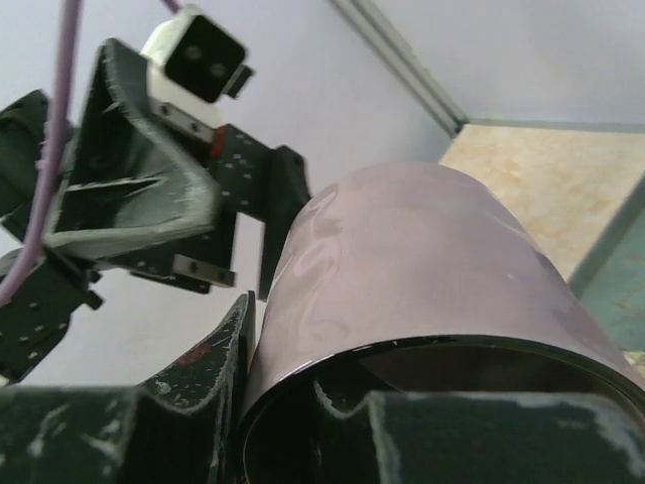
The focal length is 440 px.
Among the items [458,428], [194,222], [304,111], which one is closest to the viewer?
[458,428]

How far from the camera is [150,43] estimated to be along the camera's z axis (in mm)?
260

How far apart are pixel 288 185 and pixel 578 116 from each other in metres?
0.459

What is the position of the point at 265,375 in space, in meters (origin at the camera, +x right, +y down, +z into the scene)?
(-0.011, 0.025, 0.082)

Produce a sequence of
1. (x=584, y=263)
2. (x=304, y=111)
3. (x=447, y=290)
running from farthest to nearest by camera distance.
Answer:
1. (x=304, y=111)
2. (x=584, y=263)
3. (x=447, y=290)

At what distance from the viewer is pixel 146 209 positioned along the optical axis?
0.156 metres

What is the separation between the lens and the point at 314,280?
0.310 feet

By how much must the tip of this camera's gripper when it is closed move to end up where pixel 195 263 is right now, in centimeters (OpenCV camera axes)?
(-5.2, -1.0, 8.2)

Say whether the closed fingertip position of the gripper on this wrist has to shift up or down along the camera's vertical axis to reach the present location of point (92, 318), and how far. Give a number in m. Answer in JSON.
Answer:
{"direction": "down", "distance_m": 0.084}

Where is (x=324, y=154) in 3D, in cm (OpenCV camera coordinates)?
(0.1, -13.2, 66.3)

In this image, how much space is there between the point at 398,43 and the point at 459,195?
0.595 meters

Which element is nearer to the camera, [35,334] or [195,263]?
[195,263]

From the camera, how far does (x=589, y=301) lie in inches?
16.49

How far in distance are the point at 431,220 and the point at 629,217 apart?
418 mm

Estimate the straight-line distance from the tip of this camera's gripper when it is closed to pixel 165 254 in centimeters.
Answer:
9.2

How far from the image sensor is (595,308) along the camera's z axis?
41.2 centimetres

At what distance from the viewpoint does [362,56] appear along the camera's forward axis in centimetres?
64.6

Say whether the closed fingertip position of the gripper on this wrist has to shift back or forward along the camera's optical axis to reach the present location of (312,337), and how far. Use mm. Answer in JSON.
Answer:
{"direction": "back", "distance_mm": 67}

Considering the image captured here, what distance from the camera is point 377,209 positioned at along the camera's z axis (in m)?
0.111

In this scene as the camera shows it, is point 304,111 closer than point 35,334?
No

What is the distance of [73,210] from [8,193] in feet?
0.382

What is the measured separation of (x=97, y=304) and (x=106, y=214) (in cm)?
12.3

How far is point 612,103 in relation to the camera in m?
0.506

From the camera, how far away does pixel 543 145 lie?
563mm

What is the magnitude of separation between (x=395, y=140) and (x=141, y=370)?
0.533 meters

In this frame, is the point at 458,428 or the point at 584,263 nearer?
the point at 458,428

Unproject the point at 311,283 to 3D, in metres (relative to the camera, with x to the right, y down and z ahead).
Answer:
(-0.002, 0.009, 0.094)
